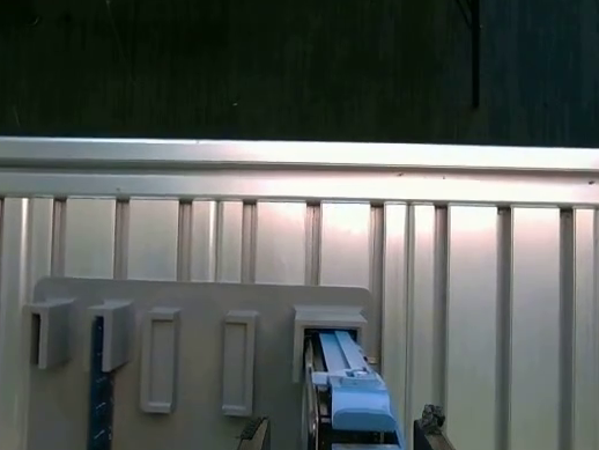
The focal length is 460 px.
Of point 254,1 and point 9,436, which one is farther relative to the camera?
point 254,1

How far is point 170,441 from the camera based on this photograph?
0.874ft

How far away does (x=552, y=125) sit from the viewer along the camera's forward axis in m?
1.099

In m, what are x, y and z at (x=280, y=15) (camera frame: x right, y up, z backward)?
(-0.046, 0.507, -1.124)

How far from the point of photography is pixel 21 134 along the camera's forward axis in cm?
112.6

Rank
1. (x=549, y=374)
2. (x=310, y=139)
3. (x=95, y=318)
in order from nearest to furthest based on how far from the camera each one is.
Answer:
(x=95, y=318), (x=549, y=374), (x=310, y=139)

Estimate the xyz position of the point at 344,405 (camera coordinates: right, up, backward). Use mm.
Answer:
(13, -52, -129)

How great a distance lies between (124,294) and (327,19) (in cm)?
101.9

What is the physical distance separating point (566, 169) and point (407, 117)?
855 millimetres

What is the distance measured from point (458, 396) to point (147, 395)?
0.611 feet

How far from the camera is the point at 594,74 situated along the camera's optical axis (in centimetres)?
110.8

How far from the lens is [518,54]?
3.650ft

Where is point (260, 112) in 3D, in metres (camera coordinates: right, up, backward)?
(-0.092, 0.268, -1.109)

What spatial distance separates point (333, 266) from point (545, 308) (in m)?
0.134

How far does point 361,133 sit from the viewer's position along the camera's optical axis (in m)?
1.100

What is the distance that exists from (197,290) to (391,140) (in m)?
0.904

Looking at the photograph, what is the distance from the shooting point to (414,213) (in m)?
0.282

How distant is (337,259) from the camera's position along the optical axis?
281mm

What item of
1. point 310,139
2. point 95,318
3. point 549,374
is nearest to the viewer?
point 95,318

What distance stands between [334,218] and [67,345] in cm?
17.5

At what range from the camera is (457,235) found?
28.1 cm

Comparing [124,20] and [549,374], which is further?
[124,20]
